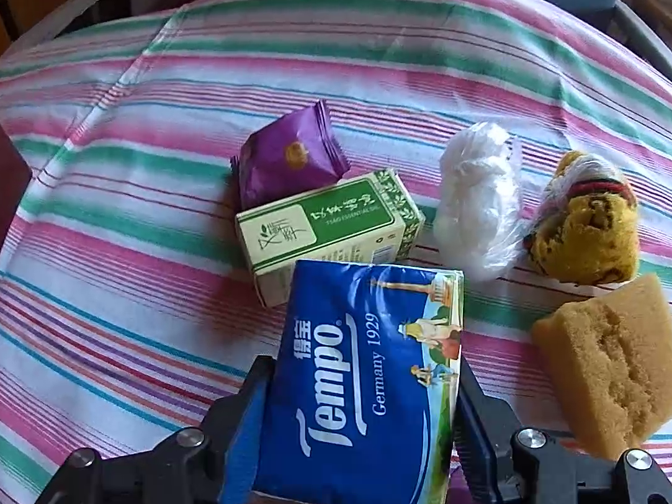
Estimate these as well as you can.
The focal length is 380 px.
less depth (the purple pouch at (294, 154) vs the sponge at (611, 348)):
sponge
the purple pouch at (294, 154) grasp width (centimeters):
4.8
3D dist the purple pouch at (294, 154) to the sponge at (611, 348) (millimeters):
153
